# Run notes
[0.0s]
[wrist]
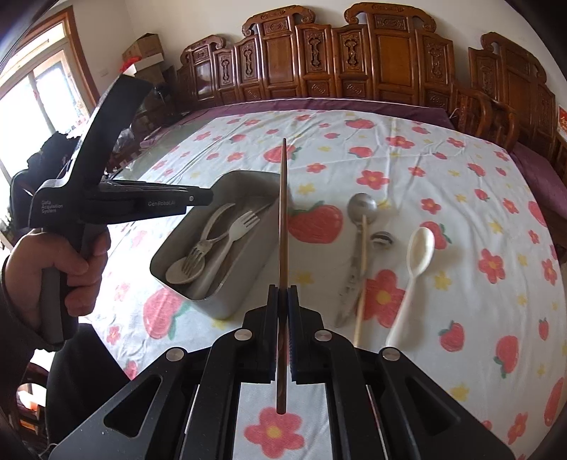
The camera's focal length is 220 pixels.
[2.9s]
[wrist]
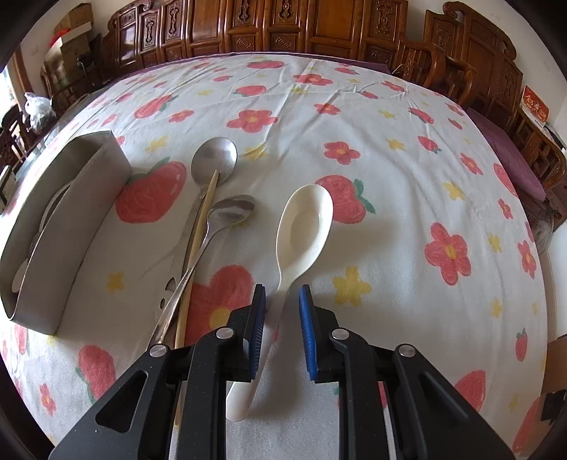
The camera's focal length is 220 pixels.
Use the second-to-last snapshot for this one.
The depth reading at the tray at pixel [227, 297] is 0.215 m.
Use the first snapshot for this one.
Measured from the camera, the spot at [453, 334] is 0.165 m away.
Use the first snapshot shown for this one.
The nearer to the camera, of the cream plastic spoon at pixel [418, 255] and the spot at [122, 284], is the cream plastic spoon at pixel [418, 255].
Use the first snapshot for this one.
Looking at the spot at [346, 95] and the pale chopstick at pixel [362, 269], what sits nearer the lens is the pale chopstick at pixel [362, 269].
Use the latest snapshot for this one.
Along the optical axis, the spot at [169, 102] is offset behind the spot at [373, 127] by 0.048 m.
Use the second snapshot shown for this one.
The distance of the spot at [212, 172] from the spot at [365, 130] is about 0.178 m.
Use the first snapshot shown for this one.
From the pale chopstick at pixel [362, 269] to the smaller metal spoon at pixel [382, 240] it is 0.053 m.
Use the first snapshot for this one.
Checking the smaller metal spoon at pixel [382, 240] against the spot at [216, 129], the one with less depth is the smaller metal spoon at pixel [382, 240].
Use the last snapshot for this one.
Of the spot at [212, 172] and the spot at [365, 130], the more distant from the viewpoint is the spot at [365, 130].
